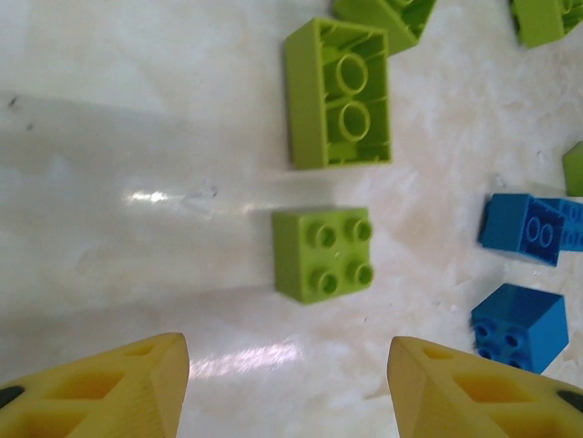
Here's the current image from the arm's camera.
Input: Suppose another picture is butted against this photo's right edge. Is the blue lego @ (521, 332) nearer that shared border than the opposite edge?
Output: yes
Input: A caption banner slides in from one edge of the photo. From which edge, top or bottom, must it come to cover the blue lego @ (521, 332) before the lime square lego @ (574, 157)?
Output: bottom
Input: With only the camera's flash lighting them and equally reflective surfaces, which should I tell someone will look brighter, the blue lego @ (521, 332) or the lime green brick @ (321, 244)?
Output: the lime green brick
Input: With x increasing rightward in the image, would sorting the list [the lime square lego @ (574, 157), the lime green brick @ (321, 244)] by descending x leave it unchanged?
Output: yes
Input: Sweeping the gripper from the image's right edge toward its left edge, which object does it meet first, the lime green brick @ (321, 244) or the blue lego @ (521, 332)?
Output: the blue lego
